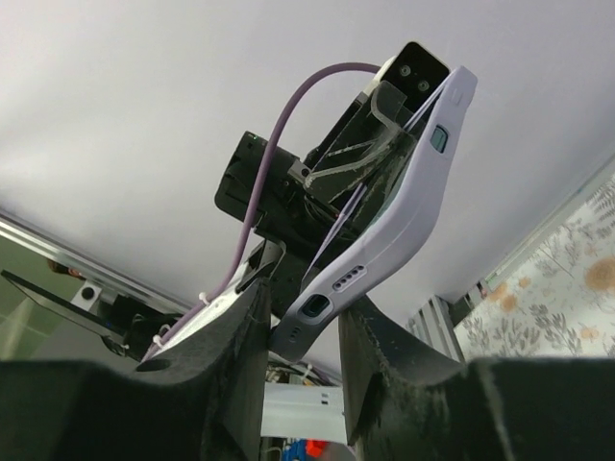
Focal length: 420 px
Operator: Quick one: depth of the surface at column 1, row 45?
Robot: 629 millimeters
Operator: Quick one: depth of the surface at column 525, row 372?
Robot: 33 millimeters
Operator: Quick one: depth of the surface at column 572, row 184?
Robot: 665 millimeters
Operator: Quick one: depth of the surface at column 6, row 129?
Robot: 691 millimeters
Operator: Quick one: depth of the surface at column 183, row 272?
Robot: 809 millimeters
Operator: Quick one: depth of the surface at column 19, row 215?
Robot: 767 millimeters
